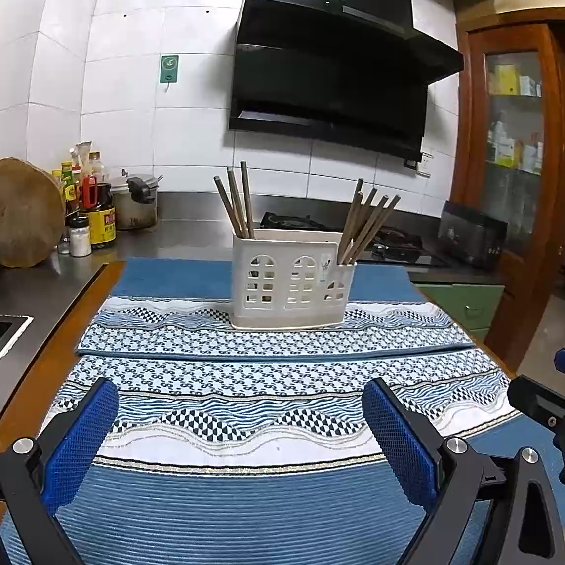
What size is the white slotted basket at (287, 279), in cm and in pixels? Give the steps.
Actual span ≈ 15.7 cm
Opposite edges: (292, 329), (293, 230)
Span in pixels = √((293 - 292)² + (329 - 230)²) = 99 px
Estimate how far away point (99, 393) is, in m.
0.096
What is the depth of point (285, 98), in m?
0.997
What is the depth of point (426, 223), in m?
1.337
